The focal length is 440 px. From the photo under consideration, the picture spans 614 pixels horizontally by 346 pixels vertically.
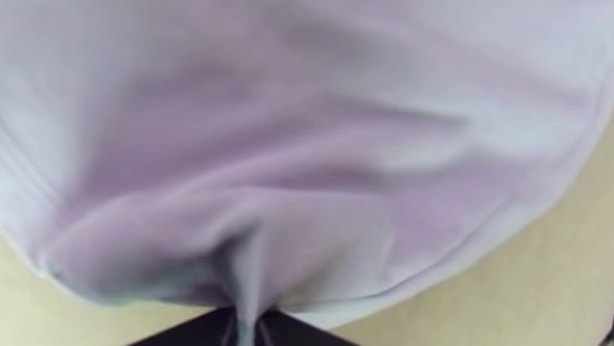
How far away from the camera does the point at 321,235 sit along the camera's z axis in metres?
0.13

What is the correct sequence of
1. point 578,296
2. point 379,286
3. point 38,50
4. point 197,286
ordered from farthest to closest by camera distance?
point 578,296, point 379,286, point 197,286, point 38,50

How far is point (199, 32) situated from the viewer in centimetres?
10.9

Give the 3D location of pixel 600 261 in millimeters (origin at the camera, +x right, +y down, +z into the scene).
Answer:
(193, 53, 237)

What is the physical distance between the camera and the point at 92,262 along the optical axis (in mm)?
102

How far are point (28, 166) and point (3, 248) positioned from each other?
0.02 meters

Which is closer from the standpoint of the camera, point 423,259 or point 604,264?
point 423,259

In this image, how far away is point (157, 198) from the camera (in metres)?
0.11

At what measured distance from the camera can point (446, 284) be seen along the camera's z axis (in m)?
0.17

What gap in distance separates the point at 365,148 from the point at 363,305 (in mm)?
55

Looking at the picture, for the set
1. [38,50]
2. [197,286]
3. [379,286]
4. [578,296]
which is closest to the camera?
[38,50]

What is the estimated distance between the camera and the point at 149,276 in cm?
10.7

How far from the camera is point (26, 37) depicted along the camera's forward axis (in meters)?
0.09

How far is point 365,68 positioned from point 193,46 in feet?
0.17

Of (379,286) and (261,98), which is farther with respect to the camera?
(379,286)

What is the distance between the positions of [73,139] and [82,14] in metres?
0.03

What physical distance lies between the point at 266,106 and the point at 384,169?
0.142ft

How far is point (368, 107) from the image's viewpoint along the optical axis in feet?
0.43

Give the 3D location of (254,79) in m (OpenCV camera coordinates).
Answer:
(-0.014, -0.025, 0.117)

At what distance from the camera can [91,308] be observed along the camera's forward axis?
11.0 cm

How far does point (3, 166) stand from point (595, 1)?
24.8 centimetres

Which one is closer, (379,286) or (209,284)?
(209,284)

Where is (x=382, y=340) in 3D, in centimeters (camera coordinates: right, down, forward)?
(3.0, 6.4, 16.1)
